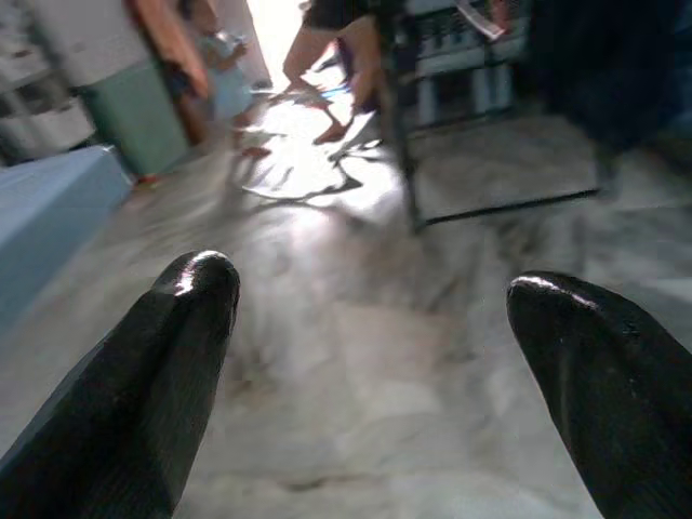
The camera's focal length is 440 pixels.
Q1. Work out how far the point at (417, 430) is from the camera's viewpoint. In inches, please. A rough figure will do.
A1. I'd say 34 in.

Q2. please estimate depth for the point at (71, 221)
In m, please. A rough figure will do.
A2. Close to 0.35 m.

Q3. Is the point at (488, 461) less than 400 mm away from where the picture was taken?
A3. no

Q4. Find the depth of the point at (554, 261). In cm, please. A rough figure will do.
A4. It's about 113 cm away.

